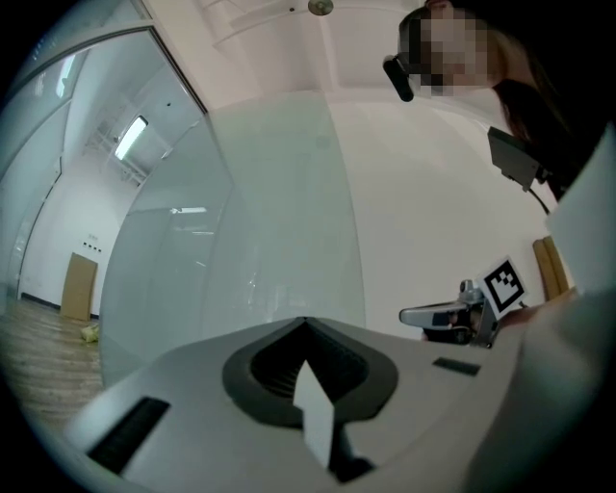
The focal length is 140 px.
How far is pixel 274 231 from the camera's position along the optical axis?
0.968 ft

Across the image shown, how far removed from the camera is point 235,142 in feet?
1.486

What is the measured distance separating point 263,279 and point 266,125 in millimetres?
610

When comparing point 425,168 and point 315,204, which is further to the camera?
point 425,168

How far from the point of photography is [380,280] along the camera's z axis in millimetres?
261

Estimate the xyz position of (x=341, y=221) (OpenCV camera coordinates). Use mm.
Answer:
(72, -53, 296)

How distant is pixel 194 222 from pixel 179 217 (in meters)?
0.080

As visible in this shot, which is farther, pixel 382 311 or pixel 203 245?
pixel 203 245

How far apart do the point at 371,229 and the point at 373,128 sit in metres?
0.521

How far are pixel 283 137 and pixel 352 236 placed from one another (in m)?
0.426

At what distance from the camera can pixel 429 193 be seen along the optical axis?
338mm

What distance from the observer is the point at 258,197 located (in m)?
0.329

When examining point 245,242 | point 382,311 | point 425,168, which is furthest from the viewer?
point 425,168

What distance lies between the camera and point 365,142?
1.402 ft

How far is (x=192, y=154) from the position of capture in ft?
1.546

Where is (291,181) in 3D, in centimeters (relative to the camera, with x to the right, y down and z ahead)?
(-3.9, -16.4, 34.3)

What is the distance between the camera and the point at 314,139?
0.418 meters

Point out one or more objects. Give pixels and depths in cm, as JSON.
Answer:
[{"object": "door", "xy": [242, 230], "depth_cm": 29.9}]
